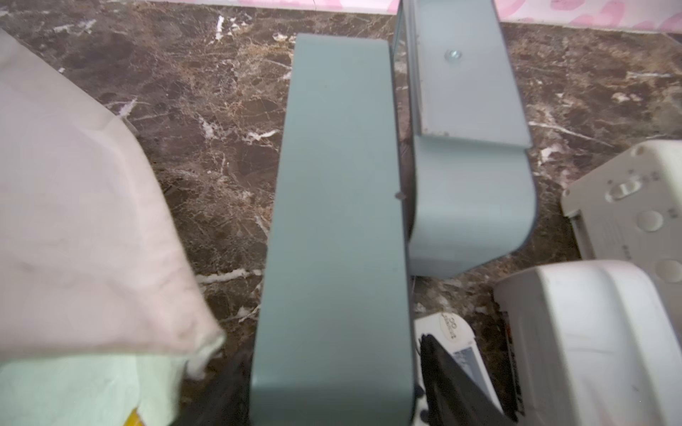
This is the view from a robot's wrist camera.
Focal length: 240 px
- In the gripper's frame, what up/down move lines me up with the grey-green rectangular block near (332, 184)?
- Up by 6.1 centimetres.
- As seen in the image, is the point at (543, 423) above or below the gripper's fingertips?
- Below.
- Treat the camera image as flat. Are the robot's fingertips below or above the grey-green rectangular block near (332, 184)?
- Below.
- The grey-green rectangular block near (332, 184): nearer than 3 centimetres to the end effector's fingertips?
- No.
